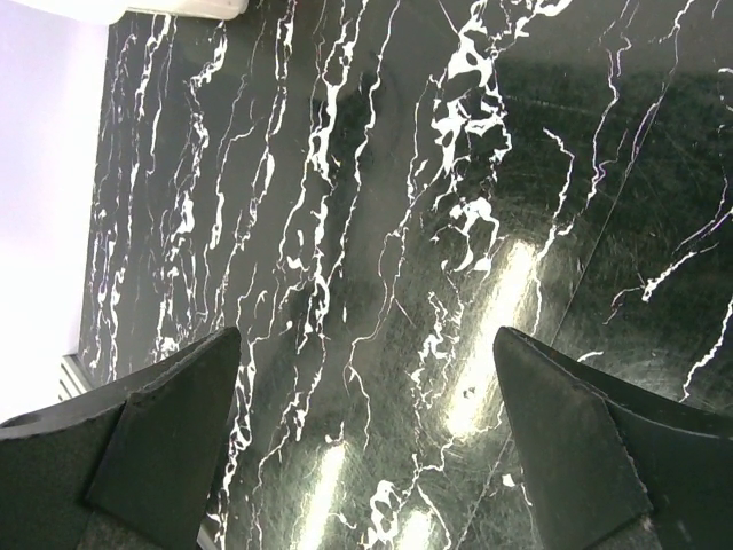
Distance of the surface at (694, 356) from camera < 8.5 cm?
no
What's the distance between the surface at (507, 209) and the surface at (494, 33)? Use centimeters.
9.2
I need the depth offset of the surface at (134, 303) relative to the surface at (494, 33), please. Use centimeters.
28.7
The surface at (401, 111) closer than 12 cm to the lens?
no
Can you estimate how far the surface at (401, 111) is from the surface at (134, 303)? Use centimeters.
40.7
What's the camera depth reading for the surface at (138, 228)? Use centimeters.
50.5
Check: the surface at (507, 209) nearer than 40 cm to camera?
yes
